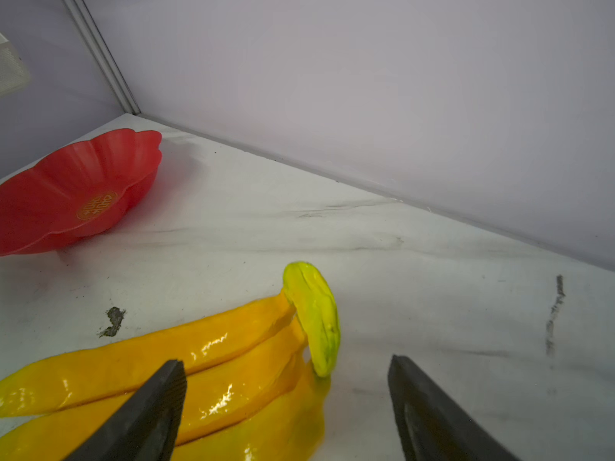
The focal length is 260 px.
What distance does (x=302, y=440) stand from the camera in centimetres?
14.0

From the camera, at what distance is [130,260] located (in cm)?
28.6

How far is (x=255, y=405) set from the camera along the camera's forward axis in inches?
6.22

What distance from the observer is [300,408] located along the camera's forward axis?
14.1 centimetres

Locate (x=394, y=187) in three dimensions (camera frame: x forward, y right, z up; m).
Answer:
(0.334, 0.107, 0.051)

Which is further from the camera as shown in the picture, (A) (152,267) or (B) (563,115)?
(A) (152,267)

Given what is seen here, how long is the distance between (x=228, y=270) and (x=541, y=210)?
0.301m

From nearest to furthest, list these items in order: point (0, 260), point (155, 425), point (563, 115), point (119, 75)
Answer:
point (155, 425) < point (563, 115) < point (0, 260) < point (119, 75)

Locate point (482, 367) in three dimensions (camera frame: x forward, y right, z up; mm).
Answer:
(193, 119, -88)

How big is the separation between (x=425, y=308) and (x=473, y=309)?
0.035 m

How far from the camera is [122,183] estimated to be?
1.283 feet

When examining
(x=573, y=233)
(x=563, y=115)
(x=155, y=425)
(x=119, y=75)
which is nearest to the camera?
(x=155, y=425)

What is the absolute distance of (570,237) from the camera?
0.846 ft

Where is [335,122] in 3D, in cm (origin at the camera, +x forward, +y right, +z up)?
(32.6, 3.4, 12.7)

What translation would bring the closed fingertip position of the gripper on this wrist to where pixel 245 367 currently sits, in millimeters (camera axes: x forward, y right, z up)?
(71, -31, -34)

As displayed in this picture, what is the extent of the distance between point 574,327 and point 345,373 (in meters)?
0.166

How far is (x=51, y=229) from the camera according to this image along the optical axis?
1.095 feet

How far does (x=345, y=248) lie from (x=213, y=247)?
0.147 metres

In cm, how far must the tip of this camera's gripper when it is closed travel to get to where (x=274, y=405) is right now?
7.2

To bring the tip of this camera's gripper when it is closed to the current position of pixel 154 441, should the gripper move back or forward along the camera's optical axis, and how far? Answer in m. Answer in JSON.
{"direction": "back", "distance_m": 0.020}

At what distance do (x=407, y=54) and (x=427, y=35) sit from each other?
0.063 feet

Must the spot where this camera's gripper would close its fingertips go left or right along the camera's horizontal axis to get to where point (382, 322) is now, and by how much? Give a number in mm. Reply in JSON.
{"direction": "right", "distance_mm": 69}

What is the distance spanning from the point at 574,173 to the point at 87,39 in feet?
2.796

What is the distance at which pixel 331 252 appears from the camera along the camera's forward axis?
26.8 cm

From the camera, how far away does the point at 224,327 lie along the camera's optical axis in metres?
0.187

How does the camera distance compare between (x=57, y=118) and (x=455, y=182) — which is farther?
(x=57, y=118)

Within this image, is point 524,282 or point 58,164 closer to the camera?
point 524,282
